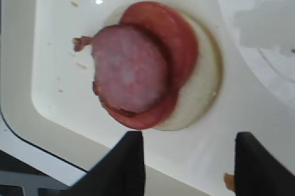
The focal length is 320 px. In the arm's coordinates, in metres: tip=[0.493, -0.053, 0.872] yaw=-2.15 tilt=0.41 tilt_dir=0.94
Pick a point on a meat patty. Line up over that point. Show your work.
Meat patty: at (131, 68)
Spot straight below the gripper: (249, 72)
Gap right in the image ≈ -0.062 m
Gap up in the image ≈ 0.006 m
Image right, in the arm's axes = (cos(yaw), sin(yaw)) = (cos(-2.15), sin(-2.15)) = (-0.547, -0.837)
Image up, in the arm's axes = (-sin(yaw), cos(yaw)) = (0.837, -0.547)
Move = gap right * image right + gap up * image up = -0.062 * (-0.547, -0.837) + 0.006 * (0.837, -0.547) = (0.039, 0.049) m
Goal = tip + move = (0.493, -0.053) + (0.039, 0.049) = (0.532, -0.004) m
Distance to move = sqrt(0.039^2 + 0.049^2) = 0.063 m
Lined up already (within 0.02 m)? 0.063 >= 0.02, so no
